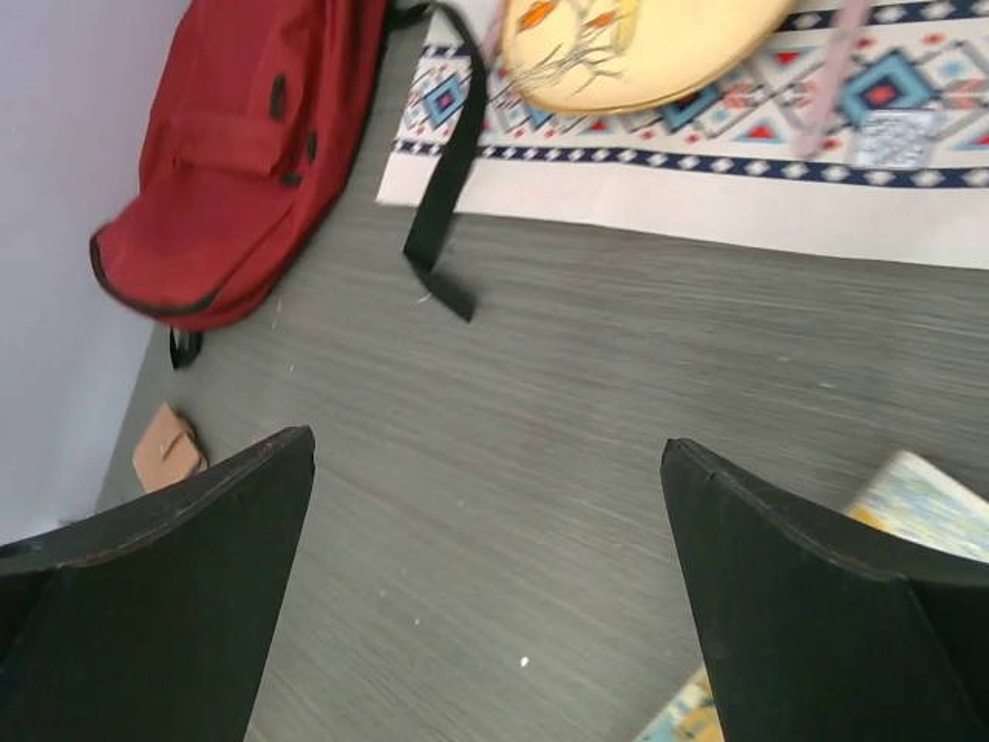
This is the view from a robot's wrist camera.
Prompt: Sideways move to line up with the books at pixel (915,513), please. Tell me briefly.
Response: 147 millimetres right, approximately.

Prompt: Project the fingertip-to-books at pixel (915,513) vector onto the approach axis: how long is it? Answer in a sentence.
Response: I'd say 13 millimetres.

